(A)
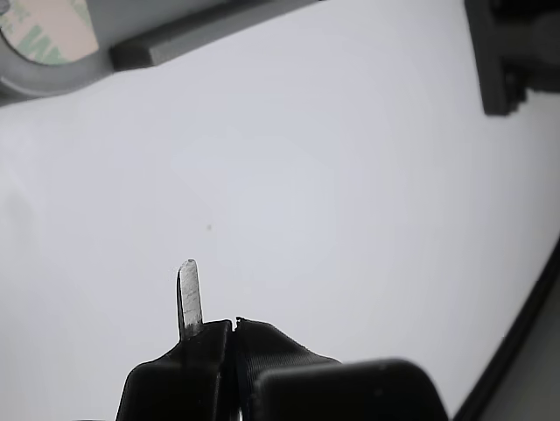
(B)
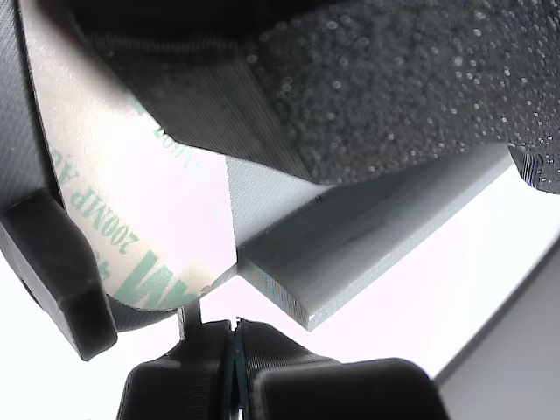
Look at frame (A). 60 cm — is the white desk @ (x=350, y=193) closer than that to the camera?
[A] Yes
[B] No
A
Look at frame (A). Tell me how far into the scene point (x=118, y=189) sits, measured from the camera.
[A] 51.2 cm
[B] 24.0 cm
B
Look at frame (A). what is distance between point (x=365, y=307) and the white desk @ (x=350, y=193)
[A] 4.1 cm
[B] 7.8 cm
B
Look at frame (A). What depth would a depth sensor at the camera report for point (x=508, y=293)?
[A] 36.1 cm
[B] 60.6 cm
B
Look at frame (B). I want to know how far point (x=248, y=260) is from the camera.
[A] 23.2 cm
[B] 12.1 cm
B
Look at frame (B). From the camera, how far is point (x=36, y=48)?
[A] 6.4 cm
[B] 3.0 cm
A
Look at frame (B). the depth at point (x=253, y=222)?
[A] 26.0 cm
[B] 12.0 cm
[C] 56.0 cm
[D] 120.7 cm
B
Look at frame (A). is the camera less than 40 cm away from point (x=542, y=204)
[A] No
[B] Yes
A
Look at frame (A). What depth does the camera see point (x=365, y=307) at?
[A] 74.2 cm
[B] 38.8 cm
B
